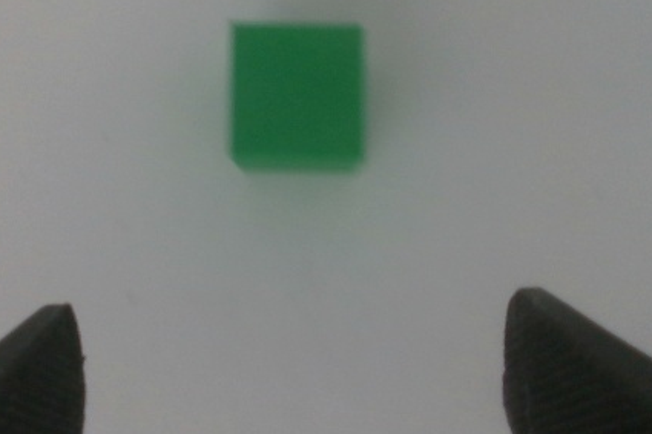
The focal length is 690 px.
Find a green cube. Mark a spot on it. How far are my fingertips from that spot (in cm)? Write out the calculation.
Where the fingertips would meet: at (307, 343), depth ≈ 11.9 cm
Green cube: at (298, 97), depth ≈ 25.4 cm
Ahead = object depth − fingertip depth = 25.4 − 11.9 = 13.5 cm
Right of the fingertips ≈ 0.1 cm
Down from the fingertips ≈ -5.8 cm
Total distance = √(ahead² + right² + down²) = √(13.5² + 0.1² + (-5.8)²) = 14.7 cm
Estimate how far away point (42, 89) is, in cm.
31.2
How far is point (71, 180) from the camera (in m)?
0.31
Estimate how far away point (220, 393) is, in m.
0.29
